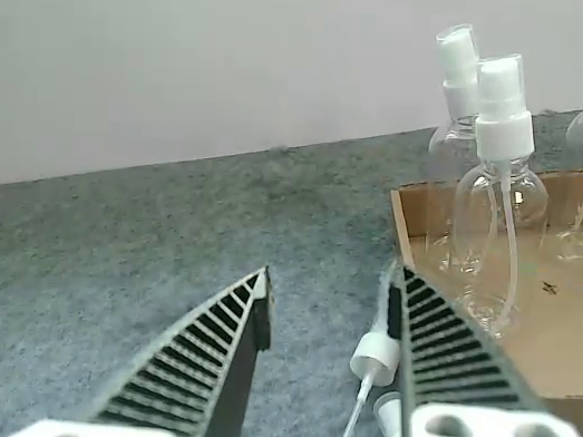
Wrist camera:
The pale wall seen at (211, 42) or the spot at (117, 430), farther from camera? pale wall seen at (211, 42)
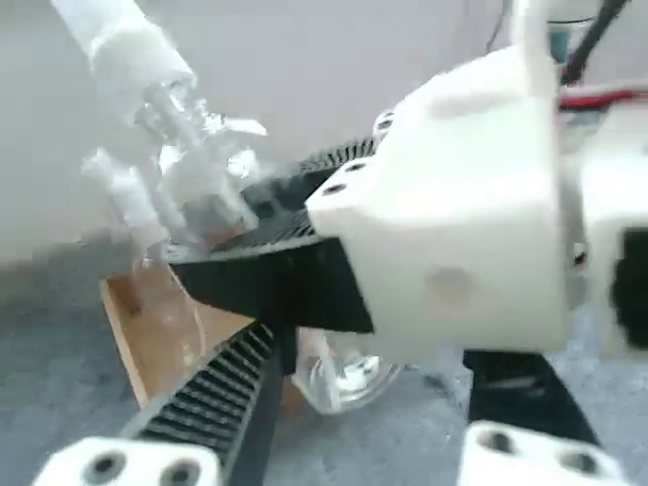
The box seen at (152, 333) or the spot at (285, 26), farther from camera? spot at (285, 26)
